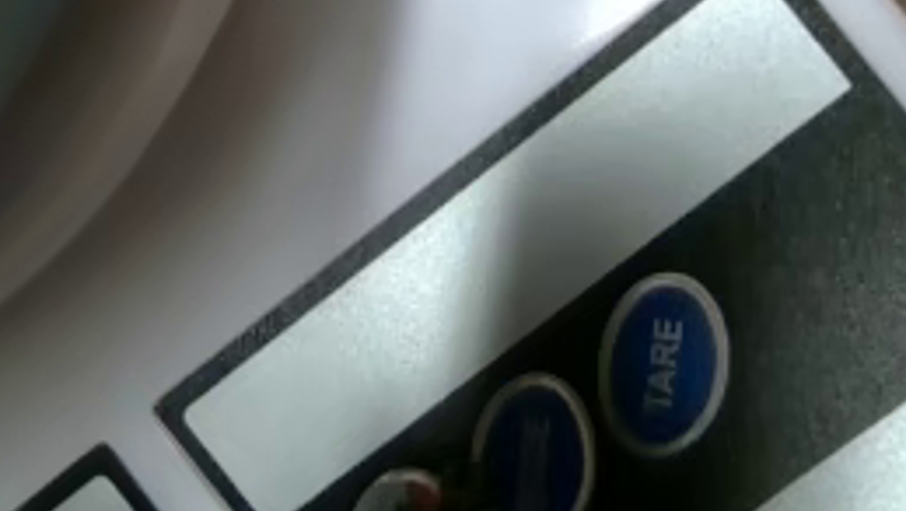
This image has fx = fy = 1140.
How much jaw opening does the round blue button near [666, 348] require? Around 1.0 centimetres
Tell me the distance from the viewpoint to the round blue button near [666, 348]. Around 9.8 centimetres
